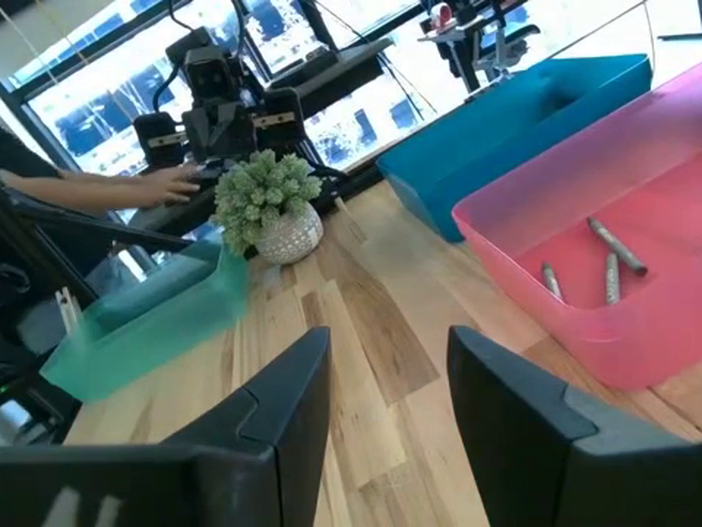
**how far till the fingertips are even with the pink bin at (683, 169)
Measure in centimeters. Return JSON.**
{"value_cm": 30.0}

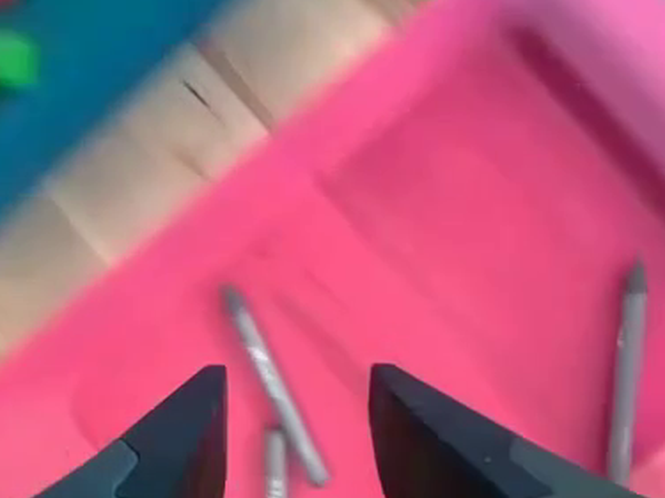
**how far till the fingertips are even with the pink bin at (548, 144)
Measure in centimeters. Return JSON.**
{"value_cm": 13.6}

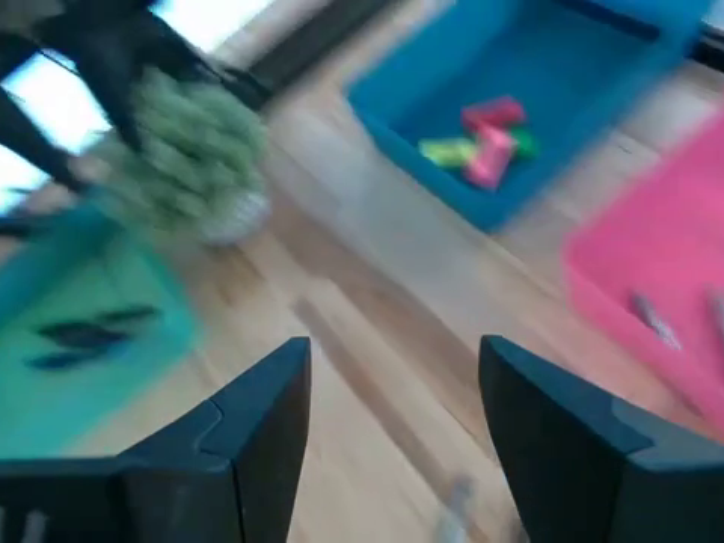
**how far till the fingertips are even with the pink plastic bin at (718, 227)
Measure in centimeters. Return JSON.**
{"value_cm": 25.2}

